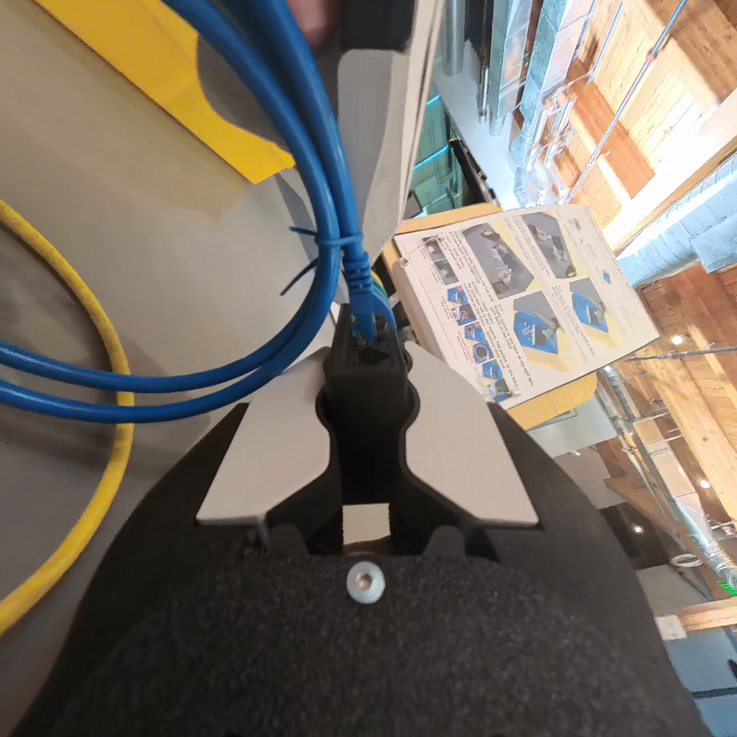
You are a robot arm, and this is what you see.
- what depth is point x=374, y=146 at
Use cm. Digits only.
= 7.6
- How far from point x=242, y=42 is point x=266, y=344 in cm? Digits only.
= 7.1
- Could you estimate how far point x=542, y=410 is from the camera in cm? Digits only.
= 42.1
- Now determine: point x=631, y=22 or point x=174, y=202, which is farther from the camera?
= point x=631, y=22
